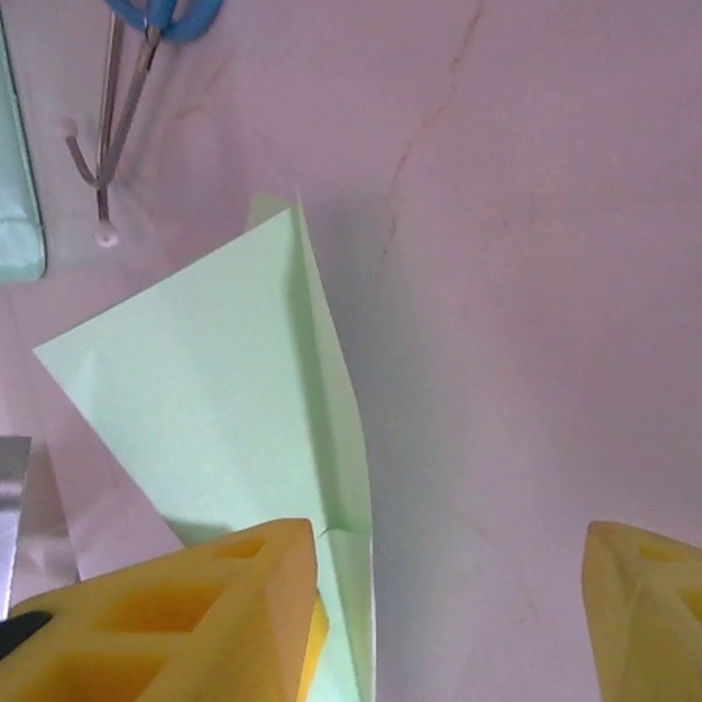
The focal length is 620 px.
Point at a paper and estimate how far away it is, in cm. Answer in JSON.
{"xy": [211, 381], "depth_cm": 17.0}
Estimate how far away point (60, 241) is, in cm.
42.8
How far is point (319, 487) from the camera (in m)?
0.180
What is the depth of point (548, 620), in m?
0.176
